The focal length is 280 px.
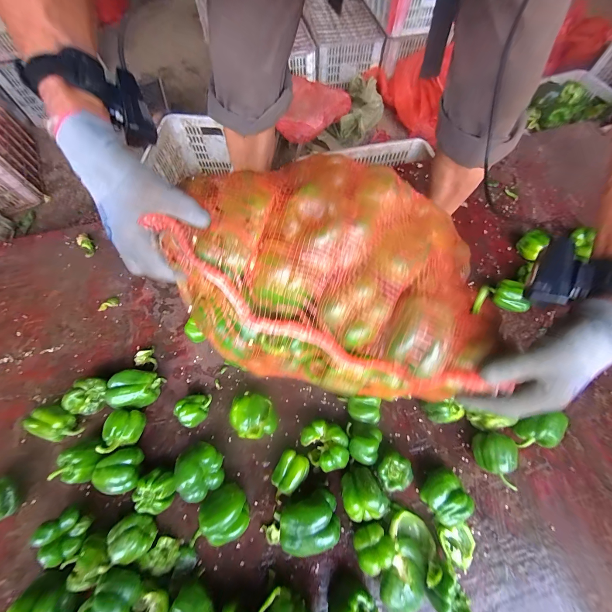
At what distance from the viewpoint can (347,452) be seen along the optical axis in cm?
52.9

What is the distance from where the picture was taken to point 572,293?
273 millimetres

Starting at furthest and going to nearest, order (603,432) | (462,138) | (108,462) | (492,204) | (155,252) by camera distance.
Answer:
1. (492,204)
2. (603,432)
3. (108,462)
4. (462,138)
5. (155,252)

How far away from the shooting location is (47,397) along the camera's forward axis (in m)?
0.619

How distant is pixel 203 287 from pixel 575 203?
110.4 cm

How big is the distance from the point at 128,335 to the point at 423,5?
1.861 metres

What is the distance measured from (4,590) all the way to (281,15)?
3.401 ft

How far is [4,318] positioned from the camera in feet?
2.276

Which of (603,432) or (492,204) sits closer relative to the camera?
(603,432)

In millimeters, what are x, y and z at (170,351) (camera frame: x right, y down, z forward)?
(-321, 107, 656)

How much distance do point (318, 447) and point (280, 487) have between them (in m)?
0.098

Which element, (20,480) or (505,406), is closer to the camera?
(505,406)

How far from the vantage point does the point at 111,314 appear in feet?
2.296

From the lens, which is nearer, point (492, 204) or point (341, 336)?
point (341, 336)

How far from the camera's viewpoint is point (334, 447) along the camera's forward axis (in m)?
0.522

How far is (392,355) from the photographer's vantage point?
29.2 cm

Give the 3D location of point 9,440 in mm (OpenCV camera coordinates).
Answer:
(-629, 286, 588)

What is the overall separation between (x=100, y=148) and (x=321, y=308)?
0.253m

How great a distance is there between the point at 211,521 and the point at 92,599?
206 millimetres

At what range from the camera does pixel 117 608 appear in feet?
1.442

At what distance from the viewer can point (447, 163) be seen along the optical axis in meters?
0.523

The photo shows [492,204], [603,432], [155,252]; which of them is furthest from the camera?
[492,204]

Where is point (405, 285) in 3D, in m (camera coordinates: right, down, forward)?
(0.108, -0.022, 0.301)
